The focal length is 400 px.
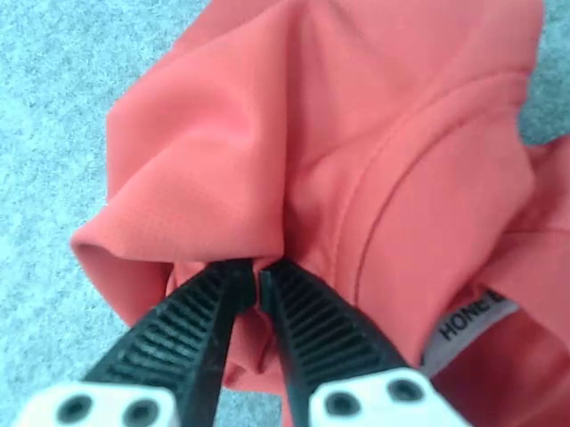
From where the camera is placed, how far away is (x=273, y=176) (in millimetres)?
116

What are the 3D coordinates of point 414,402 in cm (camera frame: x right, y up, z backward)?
(2.4, -3.4, -7.2)

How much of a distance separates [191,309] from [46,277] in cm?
10.2

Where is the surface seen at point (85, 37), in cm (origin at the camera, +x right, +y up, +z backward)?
(-8.9, 7.9, -18.7)

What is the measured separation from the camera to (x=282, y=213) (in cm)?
12.4

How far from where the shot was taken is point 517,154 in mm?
102

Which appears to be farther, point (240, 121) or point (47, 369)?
point (47, 369)

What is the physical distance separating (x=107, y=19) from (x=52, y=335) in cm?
14.0

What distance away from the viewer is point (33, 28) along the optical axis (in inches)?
7.81

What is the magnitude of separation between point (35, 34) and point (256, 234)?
16.8 centimetres

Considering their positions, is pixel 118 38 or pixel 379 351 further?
pixel 118 38

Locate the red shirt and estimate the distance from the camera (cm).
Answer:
(338,151), 12.0 cm

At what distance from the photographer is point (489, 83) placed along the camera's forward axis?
106mm

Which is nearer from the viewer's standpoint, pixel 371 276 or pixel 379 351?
pixel 379 351

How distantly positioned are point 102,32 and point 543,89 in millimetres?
178

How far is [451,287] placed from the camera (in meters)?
0.10

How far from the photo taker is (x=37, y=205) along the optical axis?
0.579 ft

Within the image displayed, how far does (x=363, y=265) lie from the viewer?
4.30 inches
